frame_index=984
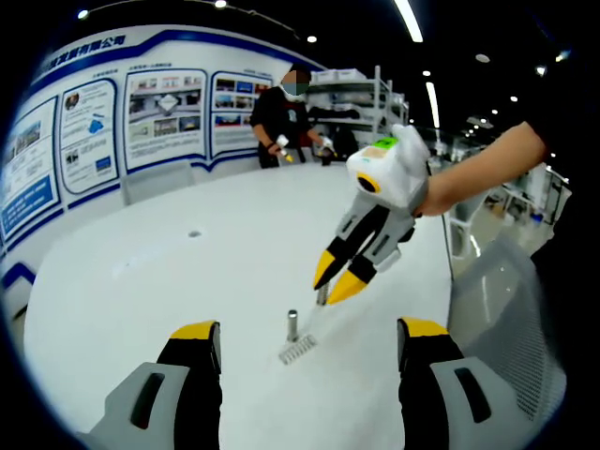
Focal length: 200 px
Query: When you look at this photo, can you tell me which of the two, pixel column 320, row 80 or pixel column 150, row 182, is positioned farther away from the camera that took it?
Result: Pixel column 320, row 80.
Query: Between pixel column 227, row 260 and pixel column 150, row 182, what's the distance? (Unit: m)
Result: 0.79 m.
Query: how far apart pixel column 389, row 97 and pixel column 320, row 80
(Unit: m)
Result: 1.03 m.
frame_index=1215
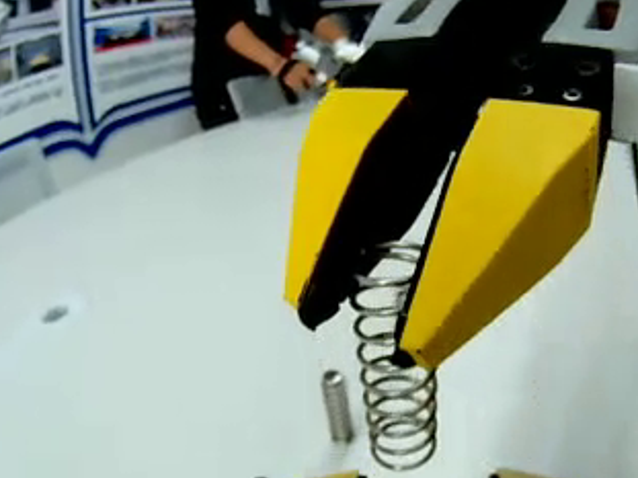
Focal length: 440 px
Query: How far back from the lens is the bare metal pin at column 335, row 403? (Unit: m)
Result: 0.25 m.
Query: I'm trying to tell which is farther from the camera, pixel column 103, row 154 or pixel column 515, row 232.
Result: Pixel column 103, row 154.
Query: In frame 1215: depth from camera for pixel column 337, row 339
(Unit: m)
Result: 0.37 m.
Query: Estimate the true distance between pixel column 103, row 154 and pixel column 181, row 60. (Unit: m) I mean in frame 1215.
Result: 0.74 m.
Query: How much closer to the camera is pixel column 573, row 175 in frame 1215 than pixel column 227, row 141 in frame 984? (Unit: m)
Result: 2.10 m.
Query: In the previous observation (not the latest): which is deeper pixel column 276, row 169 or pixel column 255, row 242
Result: Pixel column 276, row 169.
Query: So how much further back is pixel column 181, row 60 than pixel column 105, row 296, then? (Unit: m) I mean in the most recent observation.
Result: 1.95 m.
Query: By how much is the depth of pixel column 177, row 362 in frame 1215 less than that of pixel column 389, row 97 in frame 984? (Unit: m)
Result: 1.85 m.
